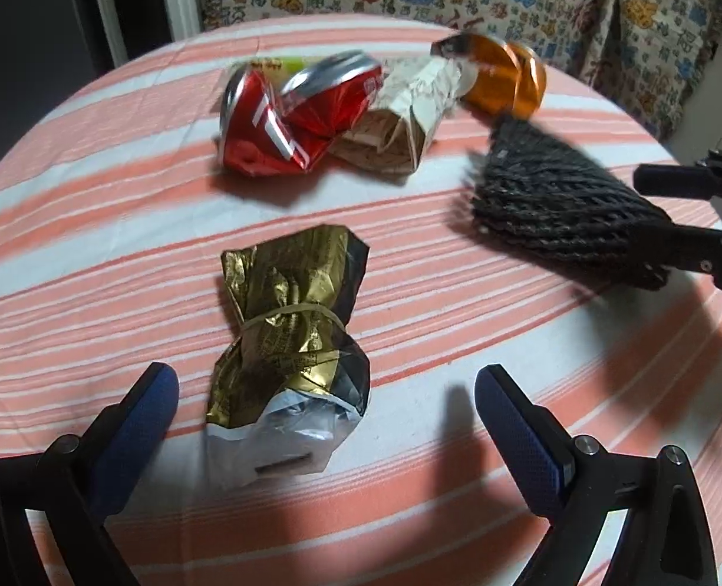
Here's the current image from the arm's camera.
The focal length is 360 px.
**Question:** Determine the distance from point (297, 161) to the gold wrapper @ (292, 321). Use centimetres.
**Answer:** about 7.6 centimetres

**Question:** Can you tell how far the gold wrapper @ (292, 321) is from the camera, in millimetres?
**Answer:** about 98 millimetres

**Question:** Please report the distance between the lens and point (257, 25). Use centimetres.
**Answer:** about 31.7 centimetres

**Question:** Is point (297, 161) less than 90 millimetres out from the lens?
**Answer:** no

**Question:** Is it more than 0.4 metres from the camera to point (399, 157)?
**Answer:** no

